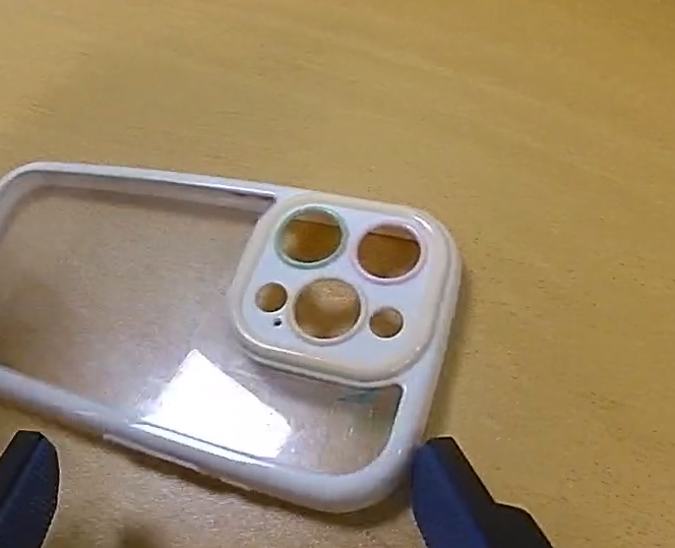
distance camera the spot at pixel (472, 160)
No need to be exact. about 175mm
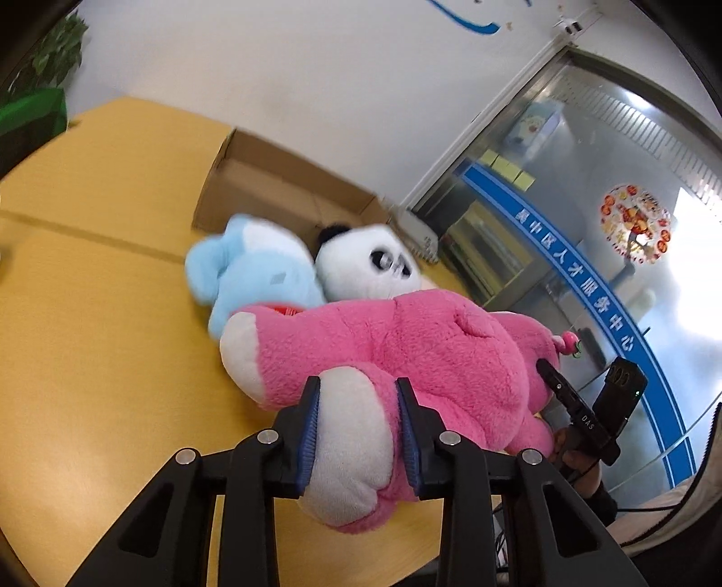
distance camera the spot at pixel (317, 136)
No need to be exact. about 925mm
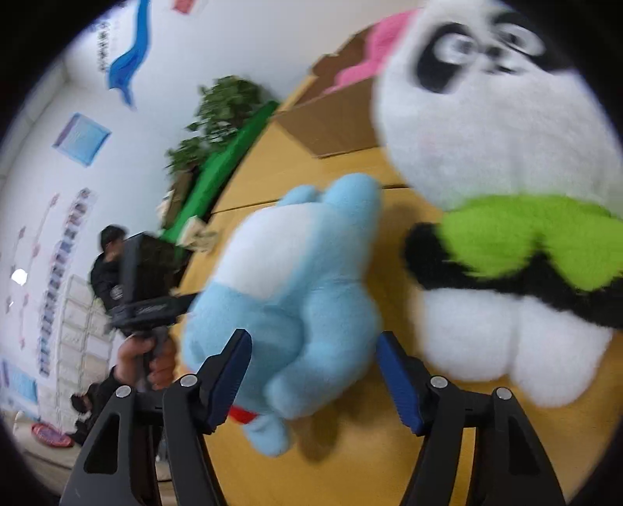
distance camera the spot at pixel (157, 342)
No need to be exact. about 235mm
